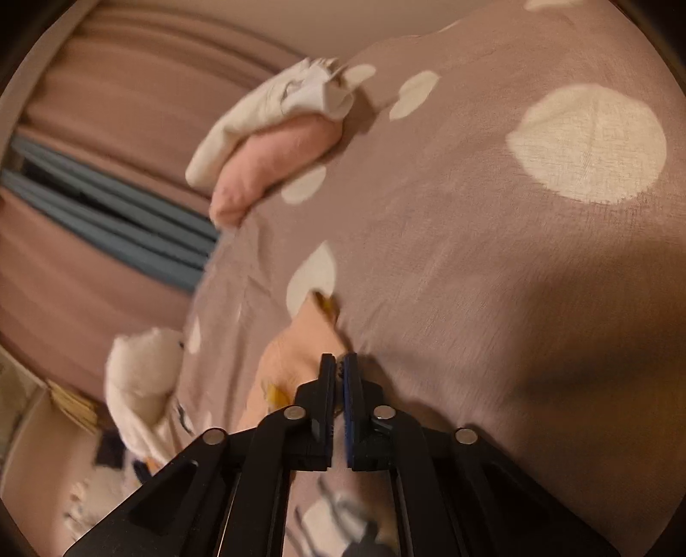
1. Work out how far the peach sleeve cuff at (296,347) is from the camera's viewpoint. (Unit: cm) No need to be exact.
15cm
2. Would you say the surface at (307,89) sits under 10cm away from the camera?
no
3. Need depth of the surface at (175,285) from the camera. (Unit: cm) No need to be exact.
110cm
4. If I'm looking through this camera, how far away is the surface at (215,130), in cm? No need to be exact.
29cm
